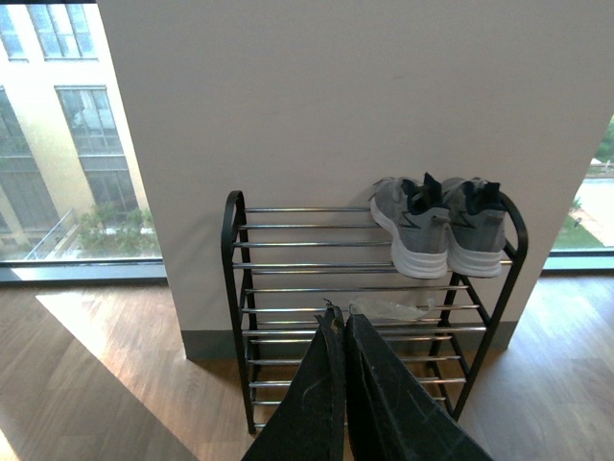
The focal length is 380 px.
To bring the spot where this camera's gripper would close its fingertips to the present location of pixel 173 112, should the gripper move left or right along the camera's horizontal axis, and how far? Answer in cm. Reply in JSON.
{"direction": "left", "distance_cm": 22.6}

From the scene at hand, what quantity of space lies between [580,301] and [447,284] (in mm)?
642

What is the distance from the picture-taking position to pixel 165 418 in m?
0.862

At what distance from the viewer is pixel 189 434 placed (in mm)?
835

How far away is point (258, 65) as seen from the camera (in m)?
0.582

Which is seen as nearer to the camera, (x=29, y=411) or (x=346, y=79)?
(x=346, y=79)

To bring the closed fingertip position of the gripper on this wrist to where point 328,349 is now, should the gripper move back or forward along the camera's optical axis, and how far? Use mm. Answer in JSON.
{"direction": "back", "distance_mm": 22}

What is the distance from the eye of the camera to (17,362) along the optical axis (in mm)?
970

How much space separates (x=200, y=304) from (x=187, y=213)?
0.926 feet

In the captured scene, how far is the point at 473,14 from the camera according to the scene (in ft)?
1.811

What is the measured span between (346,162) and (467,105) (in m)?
0.218

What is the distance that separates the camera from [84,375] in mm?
945

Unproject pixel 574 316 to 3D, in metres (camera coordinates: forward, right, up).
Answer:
(1.122, 0.791, -0.238)

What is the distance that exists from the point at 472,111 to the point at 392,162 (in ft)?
0.497

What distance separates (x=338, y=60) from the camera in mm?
578

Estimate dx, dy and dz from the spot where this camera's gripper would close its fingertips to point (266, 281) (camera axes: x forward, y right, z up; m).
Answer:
(0.758, -0.100, -0.082)

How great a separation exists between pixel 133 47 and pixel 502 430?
1033 mm

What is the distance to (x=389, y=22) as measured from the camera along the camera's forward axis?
21.72 inches

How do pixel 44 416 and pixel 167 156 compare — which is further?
pixel 44 416

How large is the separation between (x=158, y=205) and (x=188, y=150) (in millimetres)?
133

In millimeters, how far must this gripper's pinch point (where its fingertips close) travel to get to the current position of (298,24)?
556

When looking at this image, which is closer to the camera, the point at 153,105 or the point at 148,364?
the point at 153,105

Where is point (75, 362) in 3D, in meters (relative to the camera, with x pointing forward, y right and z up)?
(0.971, -0.592, -0.324)

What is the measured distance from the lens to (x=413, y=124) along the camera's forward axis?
2.095ft

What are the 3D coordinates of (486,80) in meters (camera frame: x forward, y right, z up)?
(0.603, 0.286, 0.247)
